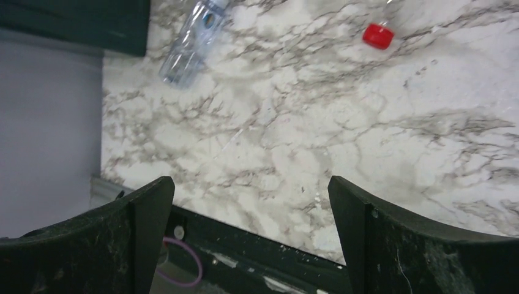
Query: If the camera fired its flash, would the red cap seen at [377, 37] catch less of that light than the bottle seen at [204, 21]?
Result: no
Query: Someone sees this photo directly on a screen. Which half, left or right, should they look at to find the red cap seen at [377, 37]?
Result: right
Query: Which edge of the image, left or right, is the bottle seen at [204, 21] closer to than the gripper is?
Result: left
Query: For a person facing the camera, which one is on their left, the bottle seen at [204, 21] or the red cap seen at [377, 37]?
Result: the red cap
